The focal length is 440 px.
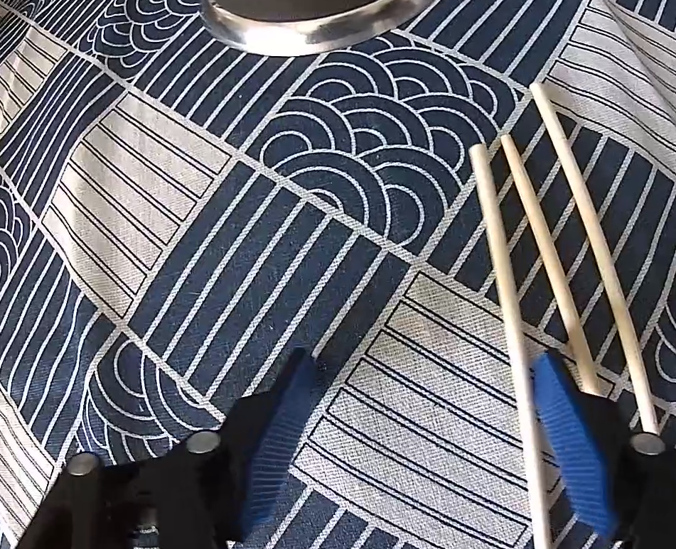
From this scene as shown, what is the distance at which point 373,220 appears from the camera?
134 millimetres

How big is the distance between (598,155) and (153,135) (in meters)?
0.17

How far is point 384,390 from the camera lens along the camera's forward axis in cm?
12.4

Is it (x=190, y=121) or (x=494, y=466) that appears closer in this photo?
(x=494, y=466)

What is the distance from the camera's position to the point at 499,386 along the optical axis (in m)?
0.12

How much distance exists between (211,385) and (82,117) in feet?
0.45

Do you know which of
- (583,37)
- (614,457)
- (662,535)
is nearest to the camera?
(662,535)

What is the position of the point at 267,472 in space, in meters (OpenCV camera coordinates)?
(-0.016, 0.040, 0.082)

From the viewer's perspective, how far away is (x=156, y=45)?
17.1 cm

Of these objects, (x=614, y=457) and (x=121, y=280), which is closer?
(x=614, y=457)

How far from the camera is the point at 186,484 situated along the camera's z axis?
0.230ft

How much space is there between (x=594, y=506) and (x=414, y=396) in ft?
0.21

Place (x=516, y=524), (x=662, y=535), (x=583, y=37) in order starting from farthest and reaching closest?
(x=583, y=37) → (x=516, y=524) → (x=662, y=535)

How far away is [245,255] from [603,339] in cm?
11.6

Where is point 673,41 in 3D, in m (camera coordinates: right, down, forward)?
(0.139, -0.101, 0.126)

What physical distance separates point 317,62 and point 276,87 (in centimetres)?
1.8

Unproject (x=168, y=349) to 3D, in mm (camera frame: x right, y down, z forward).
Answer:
(-58, 25, 139)

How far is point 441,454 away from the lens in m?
0.12

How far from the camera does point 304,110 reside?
0.484 feet

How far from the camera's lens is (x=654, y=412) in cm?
10.3

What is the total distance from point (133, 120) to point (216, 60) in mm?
43

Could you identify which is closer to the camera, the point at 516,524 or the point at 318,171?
the point at 516,524

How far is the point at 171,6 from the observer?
17.6cm
